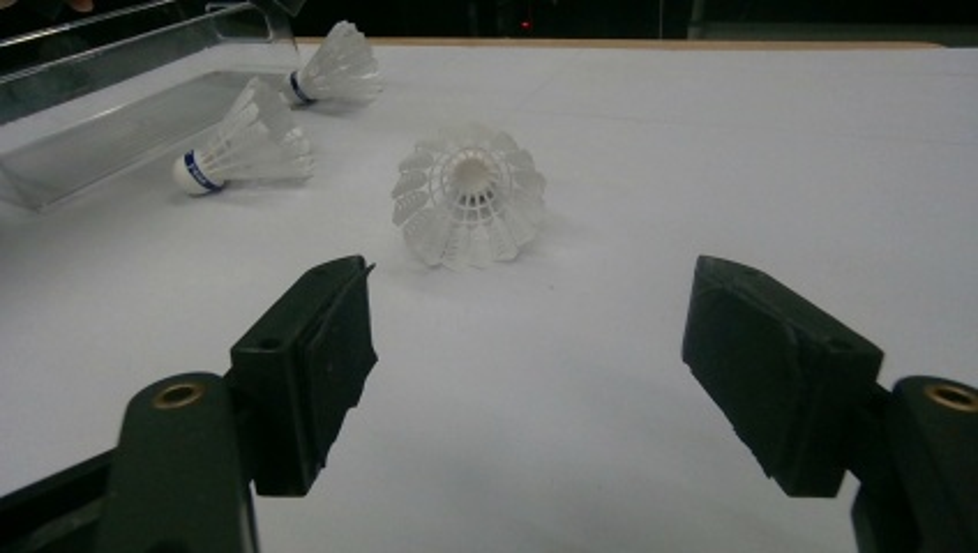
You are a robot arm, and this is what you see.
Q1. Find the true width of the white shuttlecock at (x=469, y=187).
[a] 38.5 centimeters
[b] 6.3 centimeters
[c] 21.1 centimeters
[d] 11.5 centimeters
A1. [b] 6.3 centimeters

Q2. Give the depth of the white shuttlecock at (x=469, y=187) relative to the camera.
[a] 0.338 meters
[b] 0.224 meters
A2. [b] 0.224 meters

